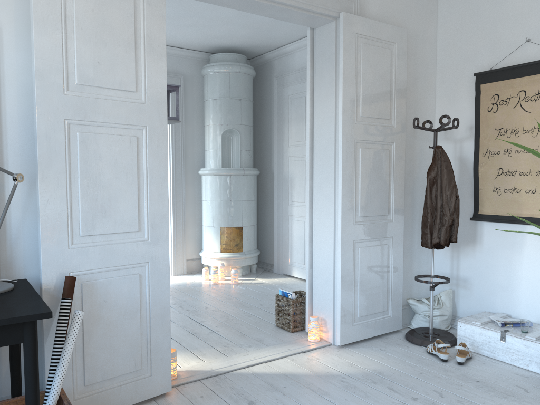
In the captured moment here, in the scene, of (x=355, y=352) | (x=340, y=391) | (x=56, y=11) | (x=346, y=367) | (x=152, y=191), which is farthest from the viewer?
(x=355, y=352)

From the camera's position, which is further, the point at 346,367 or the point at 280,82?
the point at 280,82

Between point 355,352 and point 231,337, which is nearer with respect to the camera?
point 355,352

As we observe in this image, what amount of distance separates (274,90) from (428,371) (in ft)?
13.1

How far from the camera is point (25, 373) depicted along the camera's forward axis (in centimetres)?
161

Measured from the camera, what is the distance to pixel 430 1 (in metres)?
3.82

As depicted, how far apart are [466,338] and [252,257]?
3024 millimetres

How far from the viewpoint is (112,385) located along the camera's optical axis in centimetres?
239

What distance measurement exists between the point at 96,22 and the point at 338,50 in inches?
66.1

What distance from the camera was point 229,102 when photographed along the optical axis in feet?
18.5

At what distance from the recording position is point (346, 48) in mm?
3215

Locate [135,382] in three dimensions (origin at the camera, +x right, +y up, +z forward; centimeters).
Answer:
(-71, -91, 247)

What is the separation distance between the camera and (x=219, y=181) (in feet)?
18.5

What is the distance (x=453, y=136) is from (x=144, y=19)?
258cm

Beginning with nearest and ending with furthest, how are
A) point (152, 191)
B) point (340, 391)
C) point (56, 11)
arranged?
point (56, 11), point (152, 191), point (340, 391)

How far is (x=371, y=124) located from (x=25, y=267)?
2.41 meters

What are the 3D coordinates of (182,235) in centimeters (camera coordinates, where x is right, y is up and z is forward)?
(-111, -31, 591)

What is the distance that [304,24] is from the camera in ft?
11.0

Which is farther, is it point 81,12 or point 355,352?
point 355,352

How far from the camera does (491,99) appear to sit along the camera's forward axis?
3486mm

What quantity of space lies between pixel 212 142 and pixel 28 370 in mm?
4343

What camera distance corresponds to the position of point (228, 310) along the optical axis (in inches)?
170

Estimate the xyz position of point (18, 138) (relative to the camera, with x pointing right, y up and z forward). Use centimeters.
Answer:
(-118, 34, 220)
